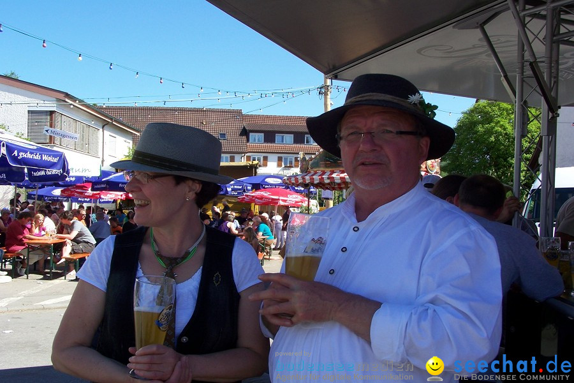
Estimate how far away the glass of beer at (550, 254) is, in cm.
317.4
